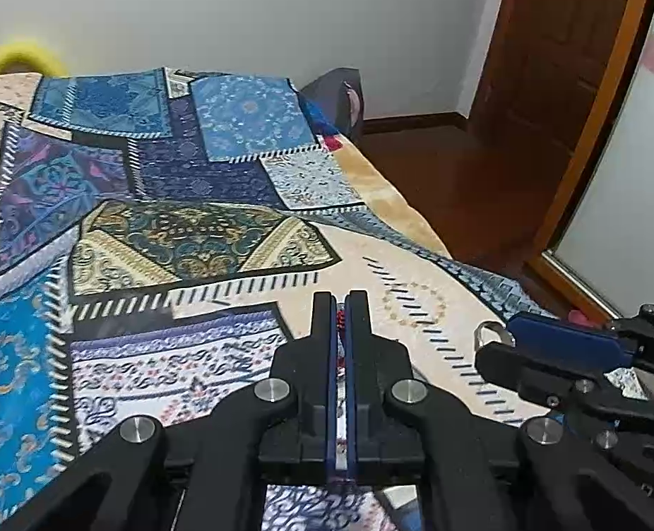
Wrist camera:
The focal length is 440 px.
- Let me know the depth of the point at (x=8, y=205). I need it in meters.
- 0.405m
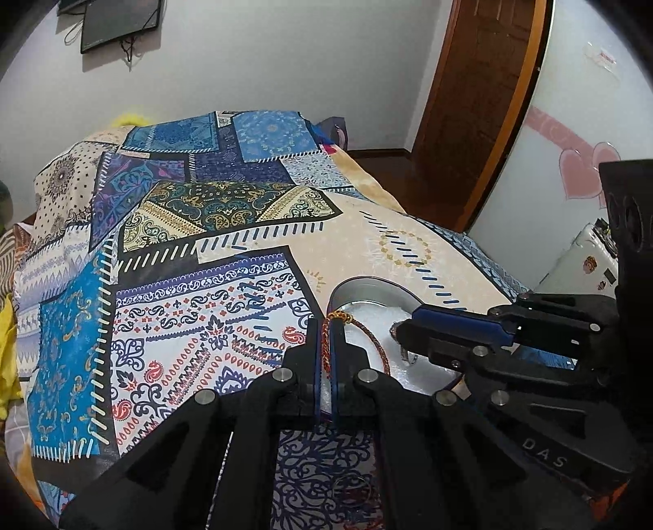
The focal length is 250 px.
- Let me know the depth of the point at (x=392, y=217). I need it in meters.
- 0.290m
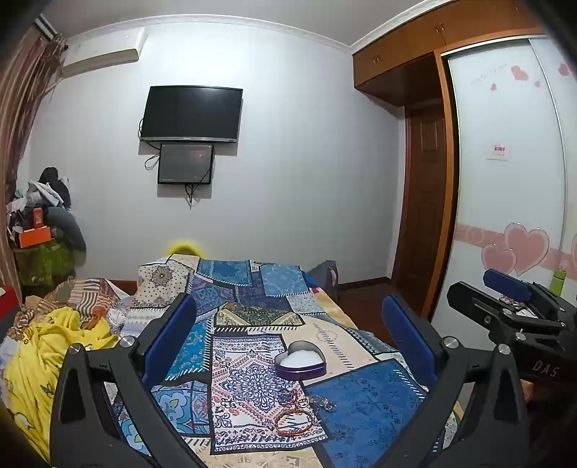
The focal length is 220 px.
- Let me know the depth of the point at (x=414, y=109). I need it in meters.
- 1.827m
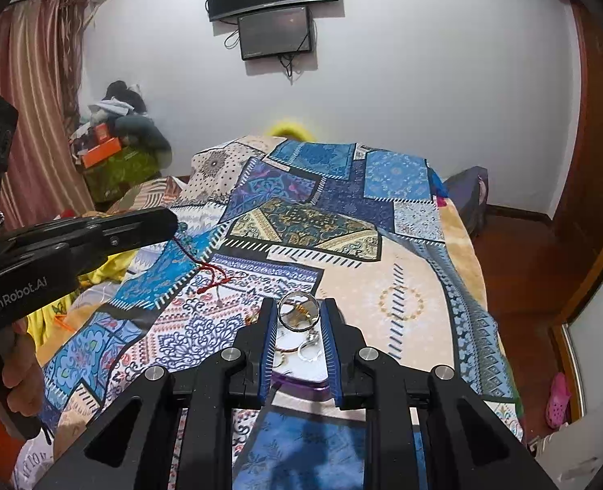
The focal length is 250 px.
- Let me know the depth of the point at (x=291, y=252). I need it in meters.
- 0.363m
